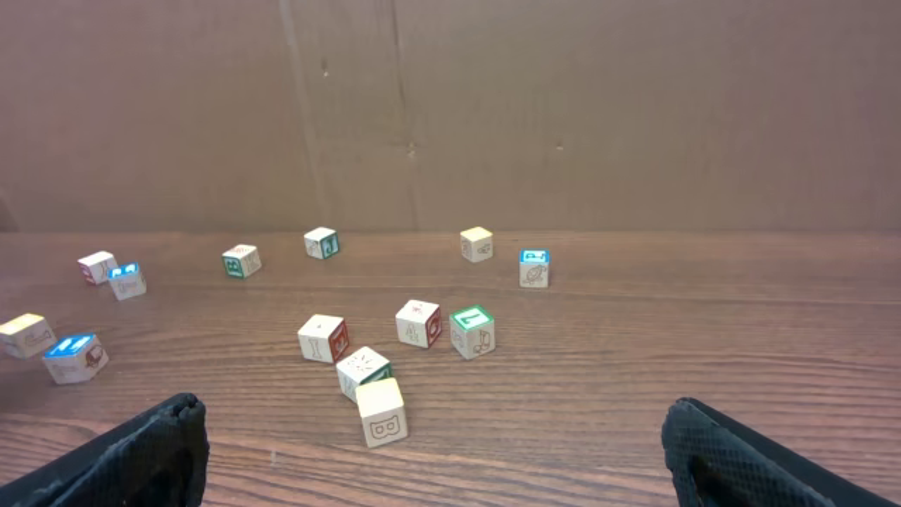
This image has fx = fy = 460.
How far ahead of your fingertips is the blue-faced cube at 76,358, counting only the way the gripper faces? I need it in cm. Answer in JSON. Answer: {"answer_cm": 24.5}
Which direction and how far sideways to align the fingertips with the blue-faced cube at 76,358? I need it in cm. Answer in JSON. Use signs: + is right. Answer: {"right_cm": -32.3}
